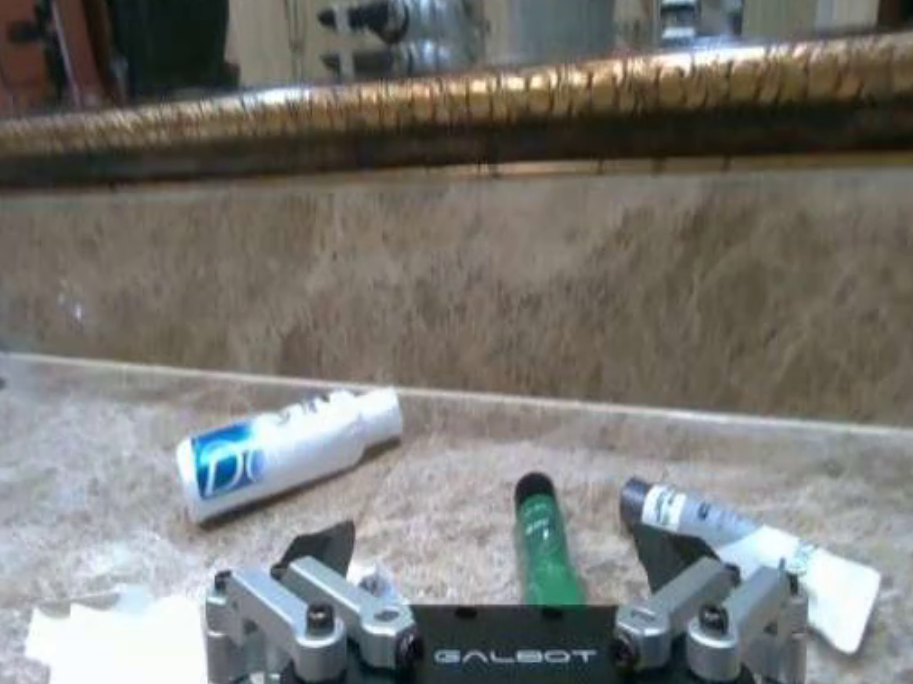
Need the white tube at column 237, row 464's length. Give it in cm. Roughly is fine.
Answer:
~14 cm
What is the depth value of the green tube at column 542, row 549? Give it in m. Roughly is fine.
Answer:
~0.28 m
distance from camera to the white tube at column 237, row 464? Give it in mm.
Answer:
~352 mm
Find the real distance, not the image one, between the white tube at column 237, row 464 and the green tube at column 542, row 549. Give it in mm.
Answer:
~189 mm
